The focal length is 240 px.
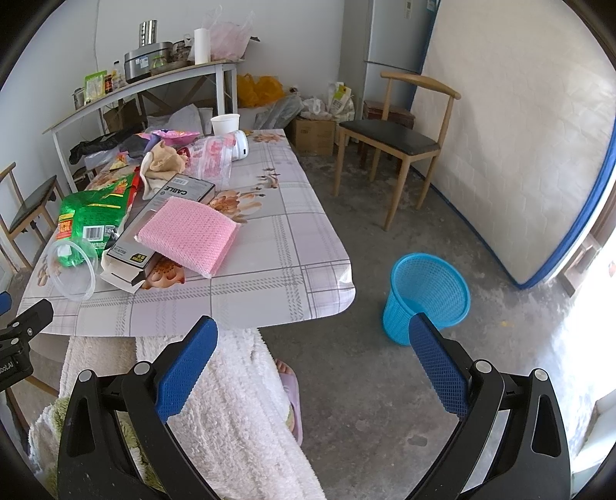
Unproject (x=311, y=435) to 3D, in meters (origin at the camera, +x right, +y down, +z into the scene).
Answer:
(-0.014, 0.545, 0.538)

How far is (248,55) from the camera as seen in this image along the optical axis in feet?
4.981

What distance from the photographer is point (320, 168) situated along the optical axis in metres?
1.558

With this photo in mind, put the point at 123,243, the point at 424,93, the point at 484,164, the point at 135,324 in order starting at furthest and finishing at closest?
the point at 424,93 > the point at 484,164 > the point at 123,243 > the point at 135,324

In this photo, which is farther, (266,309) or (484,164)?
(484,164)

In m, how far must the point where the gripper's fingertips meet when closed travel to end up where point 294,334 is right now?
0.688

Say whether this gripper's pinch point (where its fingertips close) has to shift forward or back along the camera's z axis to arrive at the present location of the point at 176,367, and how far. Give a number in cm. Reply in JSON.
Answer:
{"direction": "back", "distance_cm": 6.3}

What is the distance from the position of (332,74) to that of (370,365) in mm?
2400

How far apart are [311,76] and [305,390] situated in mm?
2422

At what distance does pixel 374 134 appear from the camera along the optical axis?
3.471ft

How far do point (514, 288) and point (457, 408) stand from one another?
1446 mm

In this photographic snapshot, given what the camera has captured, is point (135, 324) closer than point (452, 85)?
Yes

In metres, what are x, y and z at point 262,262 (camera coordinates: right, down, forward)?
(-0.082, 0.018, 0.353)

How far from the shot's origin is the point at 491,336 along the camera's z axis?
79.0 cm

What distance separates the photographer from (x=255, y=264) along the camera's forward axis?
349 mm

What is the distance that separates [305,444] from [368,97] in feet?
6.936

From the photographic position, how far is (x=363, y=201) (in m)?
1.336

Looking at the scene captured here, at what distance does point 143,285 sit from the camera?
0.294m

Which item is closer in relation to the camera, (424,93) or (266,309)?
(266,309)

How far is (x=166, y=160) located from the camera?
16.00 inches

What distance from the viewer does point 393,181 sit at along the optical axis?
5.117 feet

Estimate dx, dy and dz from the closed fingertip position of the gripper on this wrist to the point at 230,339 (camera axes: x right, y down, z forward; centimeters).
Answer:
(-11.1, 7.7, 14.3)

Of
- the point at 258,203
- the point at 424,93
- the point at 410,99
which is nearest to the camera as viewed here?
the point at 258,203

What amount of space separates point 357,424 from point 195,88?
2.314 metres

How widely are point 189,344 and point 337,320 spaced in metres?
0.781

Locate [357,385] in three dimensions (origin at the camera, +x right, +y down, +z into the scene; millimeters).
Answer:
(132, 432, 661)

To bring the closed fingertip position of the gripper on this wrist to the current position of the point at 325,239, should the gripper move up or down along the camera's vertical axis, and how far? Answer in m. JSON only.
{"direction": "up", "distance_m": 0.056}
